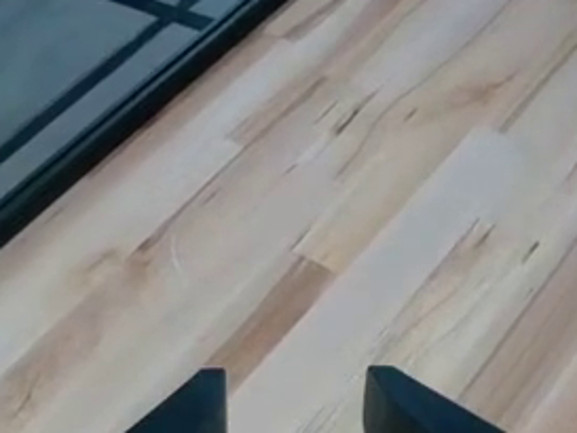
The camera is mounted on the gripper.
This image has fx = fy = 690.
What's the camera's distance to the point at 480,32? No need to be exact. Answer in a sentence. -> That's 21 in.
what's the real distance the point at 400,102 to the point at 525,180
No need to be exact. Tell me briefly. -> approx 4 in
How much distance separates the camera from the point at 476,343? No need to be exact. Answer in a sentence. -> The camera is 14 in from the point at 476,343.
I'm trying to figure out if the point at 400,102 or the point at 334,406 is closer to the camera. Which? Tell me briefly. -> Going with the point at 334,406.
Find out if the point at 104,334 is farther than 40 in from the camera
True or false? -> False.
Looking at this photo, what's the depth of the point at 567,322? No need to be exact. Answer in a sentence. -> I'd estimate 14 in.
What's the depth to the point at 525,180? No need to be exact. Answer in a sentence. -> The camera is 17 in from the point at 525,180.
